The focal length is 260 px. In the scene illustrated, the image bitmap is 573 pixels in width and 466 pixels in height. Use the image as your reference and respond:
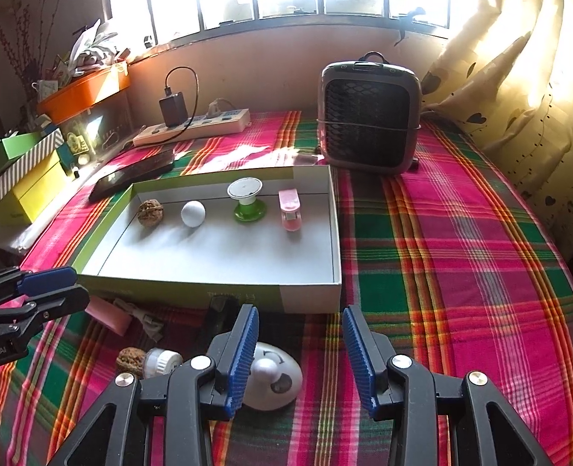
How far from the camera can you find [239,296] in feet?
0.543

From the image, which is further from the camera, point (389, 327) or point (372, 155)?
point (372, 155)

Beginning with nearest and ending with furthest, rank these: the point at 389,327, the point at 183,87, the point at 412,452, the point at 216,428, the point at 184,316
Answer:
the point at 412,452
the point at 216,428
the point at 389,327
the point at 184,316
the point at 183,87

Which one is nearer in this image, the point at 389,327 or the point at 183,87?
the point at 389,327

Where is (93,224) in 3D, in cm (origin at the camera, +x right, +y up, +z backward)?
(-27.4, 1.5, -30.1)

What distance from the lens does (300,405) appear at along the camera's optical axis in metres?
0.133

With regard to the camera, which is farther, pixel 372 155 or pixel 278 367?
pixel 372 155

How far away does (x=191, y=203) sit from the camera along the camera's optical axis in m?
0.251

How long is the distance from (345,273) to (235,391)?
0.147 meters

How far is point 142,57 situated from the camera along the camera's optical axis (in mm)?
513

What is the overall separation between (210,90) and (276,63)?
6.86 inches

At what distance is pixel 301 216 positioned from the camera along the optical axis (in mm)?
255

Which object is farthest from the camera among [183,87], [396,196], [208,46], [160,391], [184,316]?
[183,87]

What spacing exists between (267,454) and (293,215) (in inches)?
7.29

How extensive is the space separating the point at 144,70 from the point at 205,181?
534mm

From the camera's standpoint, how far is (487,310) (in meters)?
0.156

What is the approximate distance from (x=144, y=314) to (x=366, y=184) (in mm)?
259

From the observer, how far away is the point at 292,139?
407 millimetres

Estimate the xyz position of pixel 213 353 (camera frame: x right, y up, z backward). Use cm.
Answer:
(-2.6, -4.2, -8.3)

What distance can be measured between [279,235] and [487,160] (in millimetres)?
384

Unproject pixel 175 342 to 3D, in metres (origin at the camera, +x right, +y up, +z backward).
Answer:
(-0.083, -0.080, -0.170)

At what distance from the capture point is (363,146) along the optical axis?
280mm

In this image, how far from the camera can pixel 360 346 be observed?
84 mm
